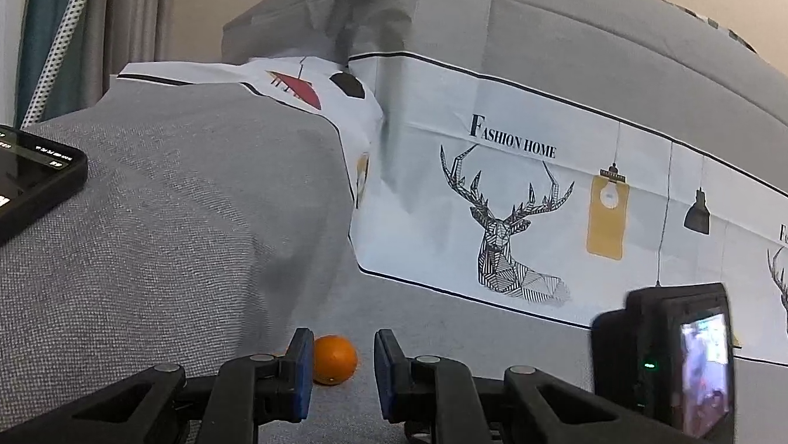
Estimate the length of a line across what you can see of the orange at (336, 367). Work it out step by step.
Physical size ≈ 3.8 cm
Endpoints: (336, 334), (336, 385)
Size in pixels = 385 − 334 = 51 px
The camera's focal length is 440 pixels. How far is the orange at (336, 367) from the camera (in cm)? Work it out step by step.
Depth = focal length × physical size ÷ size in pixels = 440 × 3.8 ÷ 51 = 32.8 cm
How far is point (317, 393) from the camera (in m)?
0.307
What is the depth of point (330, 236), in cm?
38.4
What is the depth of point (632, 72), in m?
0.504
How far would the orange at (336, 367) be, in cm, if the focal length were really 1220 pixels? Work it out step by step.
Depth = focal length × physical size ÷ size in pixels = 1220 × 3.8 ÷ 51 = 90.9 cm
